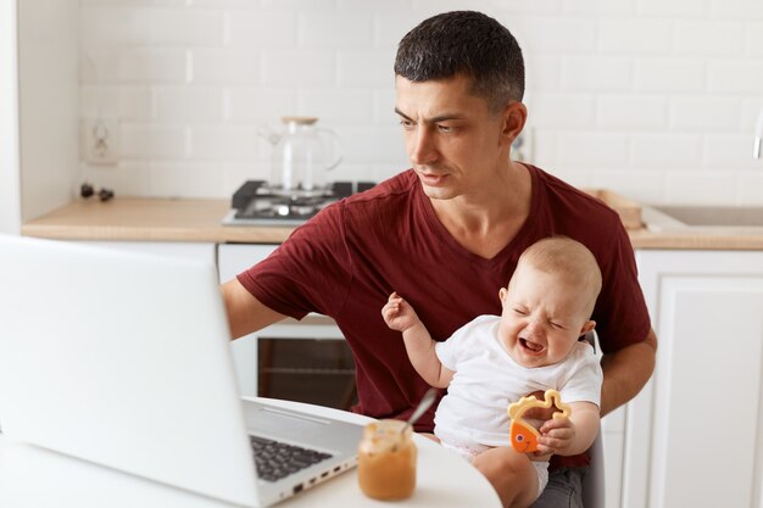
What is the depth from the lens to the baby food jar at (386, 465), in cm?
133.5
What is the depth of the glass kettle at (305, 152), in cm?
327.0
